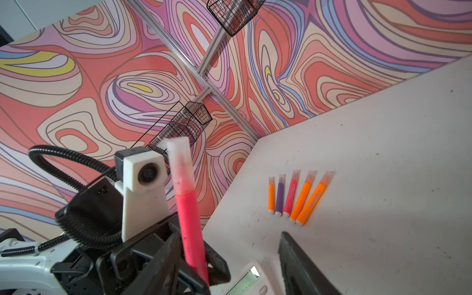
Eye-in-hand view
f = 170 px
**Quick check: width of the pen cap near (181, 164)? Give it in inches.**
Roughly 0.6in

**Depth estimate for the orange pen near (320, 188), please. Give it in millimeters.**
Roughly 364mm

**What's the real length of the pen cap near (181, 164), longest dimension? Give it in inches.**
Roughly 1.5in

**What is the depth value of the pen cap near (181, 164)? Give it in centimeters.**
Roughly 11.3cm

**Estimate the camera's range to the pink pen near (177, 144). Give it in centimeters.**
Roughly 11.3cm

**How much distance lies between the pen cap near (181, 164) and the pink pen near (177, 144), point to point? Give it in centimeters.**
Roughly 1.3cm

